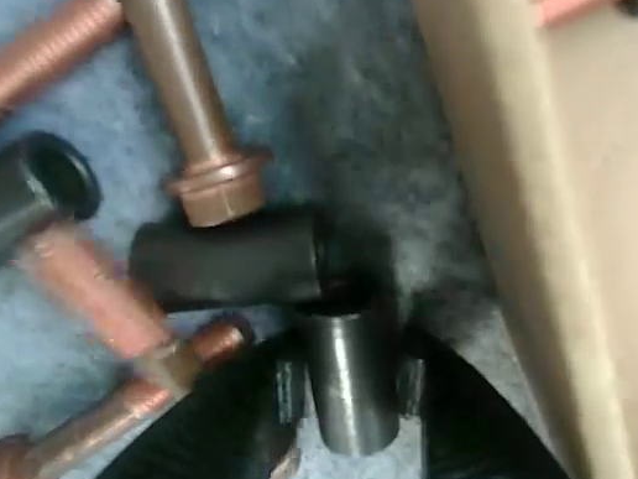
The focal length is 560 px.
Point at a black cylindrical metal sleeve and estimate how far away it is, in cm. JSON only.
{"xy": [36, 183], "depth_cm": 9.4}
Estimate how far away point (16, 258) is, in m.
0.103
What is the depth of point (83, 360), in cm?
12.6
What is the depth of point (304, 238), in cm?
9.9
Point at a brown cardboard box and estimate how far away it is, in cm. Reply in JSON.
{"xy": [591, 121], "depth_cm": 10.0}
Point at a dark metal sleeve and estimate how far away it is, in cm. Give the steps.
Position in the image: (349, 338)
Edges: (339, 299), (373, 452)
Span in pixels = √((373 − 339)² + (452 − 299)²) = 157 px
Real span ≈ 3.1 cm
Distance from the camera = focal length × real span / span in pixels = 560 × 3.1 / 157 = 11.1 cm
